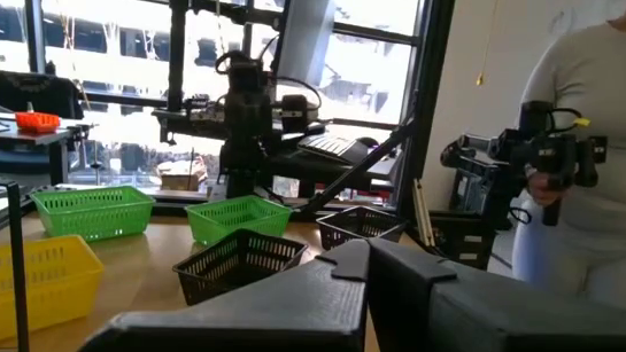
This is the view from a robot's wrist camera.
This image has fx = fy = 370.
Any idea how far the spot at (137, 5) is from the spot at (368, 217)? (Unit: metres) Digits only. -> 2.585
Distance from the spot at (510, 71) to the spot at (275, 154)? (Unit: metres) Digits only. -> 2.099
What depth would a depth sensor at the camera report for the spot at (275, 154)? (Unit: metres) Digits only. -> 1.044
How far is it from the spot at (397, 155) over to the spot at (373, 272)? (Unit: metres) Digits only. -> 0.762
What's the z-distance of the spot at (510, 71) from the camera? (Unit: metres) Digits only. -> 2.445
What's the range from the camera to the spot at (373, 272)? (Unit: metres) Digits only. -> 0.086
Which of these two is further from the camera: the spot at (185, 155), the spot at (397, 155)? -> spot at (185, 155)
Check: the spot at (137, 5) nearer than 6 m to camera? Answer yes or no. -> yes
